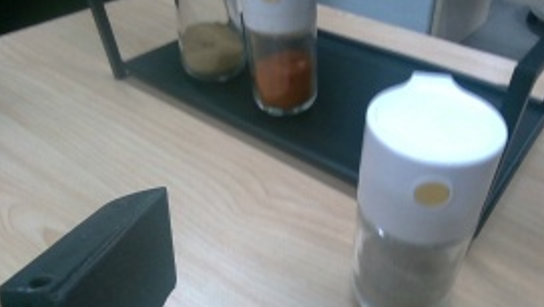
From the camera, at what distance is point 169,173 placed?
0.385 m

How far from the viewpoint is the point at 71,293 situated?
2.50 inches

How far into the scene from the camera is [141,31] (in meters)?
0.625

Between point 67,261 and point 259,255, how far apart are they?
24.5 cm

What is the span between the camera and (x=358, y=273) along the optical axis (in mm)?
244

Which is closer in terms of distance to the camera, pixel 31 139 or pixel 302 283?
pixel 302 283

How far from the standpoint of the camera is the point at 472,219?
0.636 feet

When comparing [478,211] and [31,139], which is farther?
[31,139]

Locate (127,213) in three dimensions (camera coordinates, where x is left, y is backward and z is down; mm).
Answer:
(27, -85, 11)

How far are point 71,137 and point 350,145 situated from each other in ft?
0.852

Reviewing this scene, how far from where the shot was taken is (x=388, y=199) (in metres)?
0.190

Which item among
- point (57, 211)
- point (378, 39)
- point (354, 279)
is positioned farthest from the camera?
point (378, 39)

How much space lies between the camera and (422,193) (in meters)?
0.177

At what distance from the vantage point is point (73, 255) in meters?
0.071

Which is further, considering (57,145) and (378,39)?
(378,39)

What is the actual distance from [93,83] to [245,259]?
31.3 cm

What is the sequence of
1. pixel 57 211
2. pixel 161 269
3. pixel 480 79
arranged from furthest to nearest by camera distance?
pixel 480 79, pixel 57 211, pixel 161 269

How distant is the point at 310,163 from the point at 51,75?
1.100ft

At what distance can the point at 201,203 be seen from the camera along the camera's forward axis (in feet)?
1.162

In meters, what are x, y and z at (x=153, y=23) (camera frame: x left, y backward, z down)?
(0.163, -0.646, -0.182)

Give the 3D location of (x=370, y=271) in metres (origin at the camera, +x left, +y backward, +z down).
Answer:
(-0.054, -0.230, 0.065)

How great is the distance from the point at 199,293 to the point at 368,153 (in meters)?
0.160

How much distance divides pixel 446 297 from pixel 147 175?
10.18 inches
